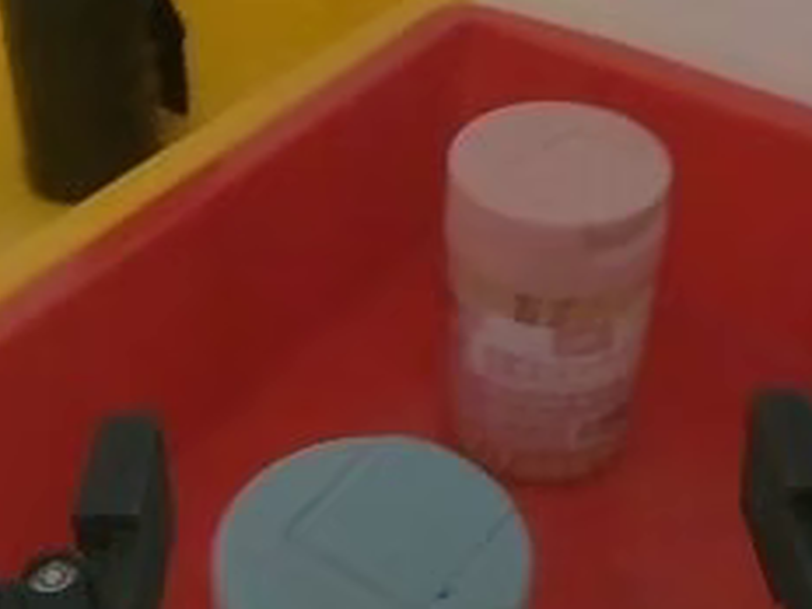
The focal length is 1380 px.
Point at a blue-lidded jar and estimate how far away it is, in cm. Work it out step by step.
Location: (372, 575)
Edge pixels: (216, 604), (529, 567)
Apparent span = sqrt((529 - 216)^2 + (604 - 567)^2) = 315 px
True span: about 4.7 cm
Distance = focal length * true span / apparent span = 1380 * 4.7 / 315 = 20.6 cm
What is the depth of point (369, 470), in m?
0.224
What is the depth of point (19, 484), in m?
0.293
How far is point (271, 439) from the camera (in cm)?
34.9
